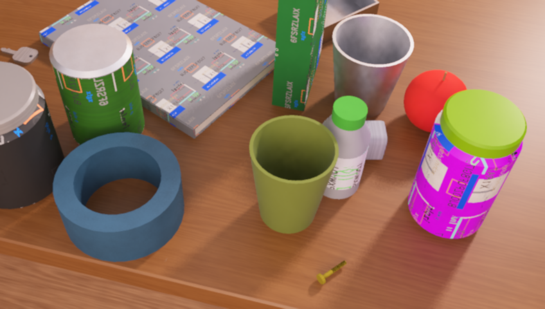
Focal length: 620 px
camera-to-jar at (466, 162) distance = 49.6 centimeters.
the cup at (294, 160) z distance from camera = 58.1 centimeters.
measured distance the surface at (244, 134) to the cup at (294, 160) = 9.2 centimeters.
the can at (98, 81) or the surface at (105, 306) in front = The can at (98, 81).
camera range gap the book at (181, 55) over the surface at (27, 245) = 14.9 centimeters.
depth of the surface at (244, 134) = 65.3 centimeters.
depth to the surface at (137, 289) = 134.2 centimeters.
